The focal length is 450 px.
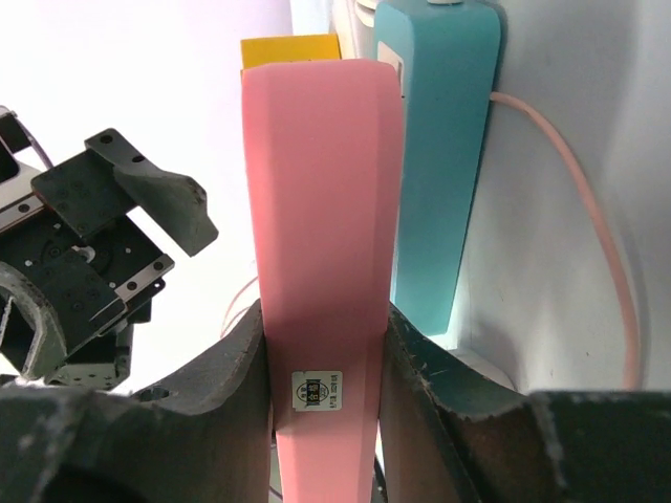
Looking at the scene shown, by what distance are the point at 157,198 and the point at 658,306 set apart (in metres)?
0.23

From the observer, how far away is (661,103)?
3.90 inches

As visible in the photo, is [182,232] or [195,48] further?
[195,48]

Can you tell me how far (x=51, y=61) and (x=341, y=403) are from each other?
927mm

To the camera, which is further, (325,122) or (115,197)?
(115,197)

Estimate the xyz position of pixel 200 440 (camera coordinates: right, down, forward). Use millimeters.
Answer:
(-14, 20, 48)

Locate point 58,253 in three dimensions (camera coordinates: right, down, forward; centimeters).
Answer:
(-16.9, 0.1, 27.0)

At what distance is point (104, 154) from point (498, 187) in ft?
0.76

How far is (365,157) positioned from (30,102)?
93.8 cm

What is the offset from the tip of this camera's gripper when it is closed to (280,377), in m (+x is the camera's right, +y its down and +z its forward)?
(-0.010, 0.011, -0.048)

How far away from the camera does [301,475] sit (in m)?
0.13

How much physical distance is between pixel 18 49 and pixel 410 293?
2.946ft

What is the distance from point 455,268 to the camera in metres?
0.21

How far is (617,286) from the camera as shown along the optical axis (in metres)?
0.12

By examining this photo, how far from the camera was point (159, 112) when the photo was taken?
846 millimetres

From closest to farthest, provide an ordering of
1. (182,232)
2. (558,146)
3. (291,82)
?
1. (291,82)
2. (558,146)
3. (182,232)

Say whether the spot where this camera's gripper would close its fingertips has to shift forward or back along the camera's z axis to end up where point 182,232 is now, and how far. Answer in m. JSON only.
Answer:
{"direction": "forward", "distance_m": 0.110}

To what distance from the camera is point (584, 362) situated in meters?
0.13

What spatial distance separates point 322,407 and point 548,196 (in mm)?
94

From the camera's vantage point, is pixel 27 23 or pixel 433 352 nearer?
pixel 433 352

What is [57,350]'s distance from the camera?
0.705 ft

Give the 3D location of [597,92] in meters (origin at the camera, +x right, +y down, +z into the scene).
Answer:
(0.068, -0.041, 0.117)

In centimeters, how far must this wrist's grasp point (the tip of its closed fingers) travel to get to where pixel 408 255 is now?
7.0

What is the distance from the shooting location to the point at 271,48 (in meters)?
0.27

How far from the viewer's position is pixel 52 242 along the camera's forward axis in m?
0.27

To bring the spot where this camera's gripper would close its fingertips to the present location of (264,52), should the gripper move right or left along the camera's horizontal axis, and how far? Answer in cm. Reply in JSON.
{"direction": "left", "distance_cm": 3.9}

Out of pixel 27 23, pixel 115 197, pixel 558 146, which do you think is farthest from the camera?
pixel 27 23
